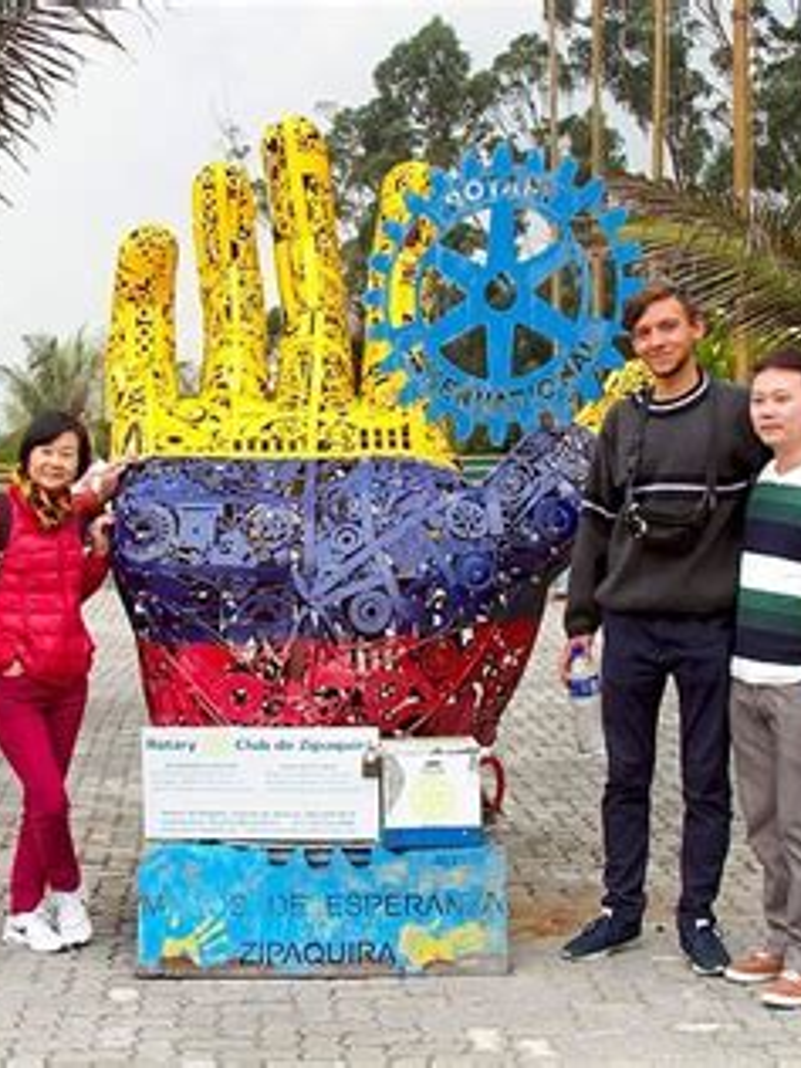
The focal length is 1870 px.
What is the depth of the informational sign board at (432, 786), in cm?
487.3
